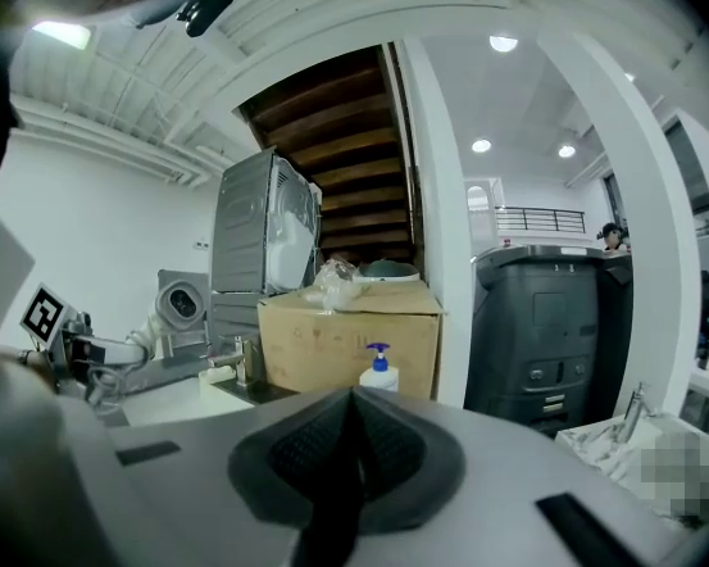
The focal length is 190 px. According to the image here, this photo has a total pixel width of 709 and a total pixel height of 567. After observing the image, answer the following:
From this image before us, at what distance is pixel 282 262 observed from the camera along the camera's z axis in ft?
3.224

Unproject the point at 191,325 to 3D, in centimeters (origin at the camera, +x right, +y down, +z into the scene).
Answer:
(-22.6, 5.7, 21.6)

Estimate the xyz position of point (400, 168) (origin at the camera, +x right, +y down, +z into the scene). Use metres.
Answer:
(0.425, -1.052, 1.608)

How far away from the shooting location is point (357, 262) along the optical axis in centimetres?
262.6

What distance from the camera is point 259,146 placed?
1565 mm

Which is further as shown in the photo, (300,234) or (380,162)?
(380,162)

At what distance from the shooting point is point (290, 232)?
42.13 inches

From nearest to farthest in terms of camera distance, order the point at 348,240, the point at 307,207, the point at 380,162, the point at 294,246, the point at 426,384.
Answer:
the point at 426,384 → the point at 294,246 → the point at 307,207 → the point at 380,162 → the point at 348,240

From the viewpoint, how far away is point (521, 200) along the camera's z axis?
241.1 centimetres

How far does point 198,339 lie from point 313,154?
2.463 m

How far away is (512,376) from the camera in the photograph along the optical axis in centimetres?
58.6

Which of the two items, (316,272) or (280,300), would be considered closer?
(280,300)

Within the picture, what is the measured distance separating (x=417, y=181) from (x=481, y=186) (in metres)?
0.756

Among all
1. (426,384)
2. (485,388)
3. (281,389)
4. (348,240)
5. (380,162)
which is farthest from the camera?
(348,240)

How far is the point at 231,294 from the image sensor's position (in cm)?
99.5

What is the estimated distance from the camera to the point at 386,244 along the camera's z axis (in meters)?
2.376

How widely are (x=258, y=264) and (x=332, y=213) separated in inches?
58.97

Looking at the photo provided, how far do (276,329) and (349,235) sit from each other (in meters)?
2.036

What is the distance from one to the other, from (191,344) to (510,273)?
2890 mm

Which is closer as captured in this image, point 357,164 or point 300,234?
point 300,234

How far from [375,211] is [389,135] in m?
0.845

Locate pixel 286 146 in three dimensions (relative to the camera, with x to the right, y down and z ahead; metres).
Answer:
(-0.655, -1.342, 1.608)

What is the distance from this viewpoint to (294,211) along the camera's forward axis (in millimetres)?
1135
